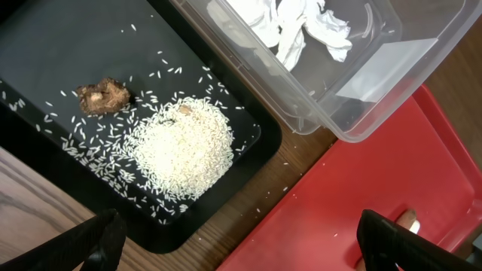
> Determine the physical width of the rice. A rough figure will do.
11 centimetres
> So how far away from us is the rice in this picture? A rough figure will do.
27 centimetres
